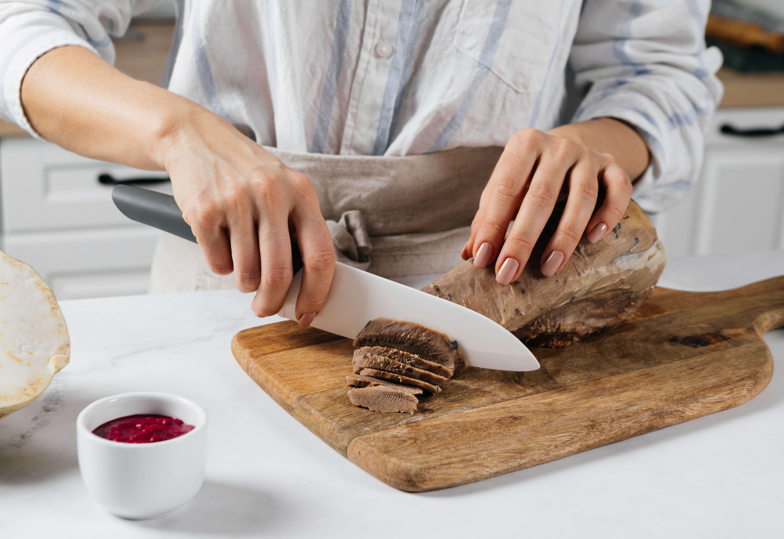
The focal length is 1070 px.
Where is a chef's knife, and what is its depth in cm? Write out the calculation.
Pixel: (359, 294)
Edge pixels: (111, 194), (538, 363)
Size in the image = sqrt((538 - 111)^2 + (363 - 194)^2) = 459 px
Real size: about 29.3 cm
Distance = focal length * real size / size in the image = 1070 * 29.3 / 459 = 68.3 cm
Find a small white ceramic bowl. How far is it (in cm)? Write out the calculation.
Pixel: (142, 462)
Edge pixels: (79, 456), (206, 459)
Size in the image = sqrt((206 - 79)^2 + (459 - 456)^2) = 127 px
Real size: about 6.2 cm
Distance = focal length * real size / size in the image = 1070 * 6.2 / 127 = 52.2 cm
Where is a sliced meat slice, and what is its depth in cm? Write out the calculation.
Pixel: (412, 341)
Edge pixels: (363, 328), (462, 355)
Size in the image = sqrt((462 - 363)^2 + (355 - 328)^2) = 103 px
Real size: about 6.5 cm
Distance = focal length * real size / size in the image = 1070 * 6.5 / 103 = 67.5 cm
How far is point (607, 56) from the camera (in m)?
0.885
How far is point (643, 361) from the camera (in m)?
0.704
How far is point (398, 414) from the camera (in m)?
0.623
